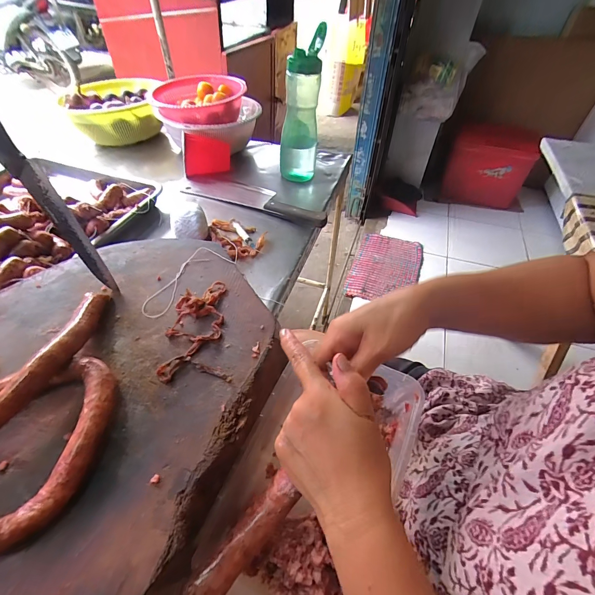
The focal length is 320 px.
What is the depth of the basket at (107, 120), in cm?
89.9
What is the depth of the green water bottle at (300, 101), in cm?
72.2
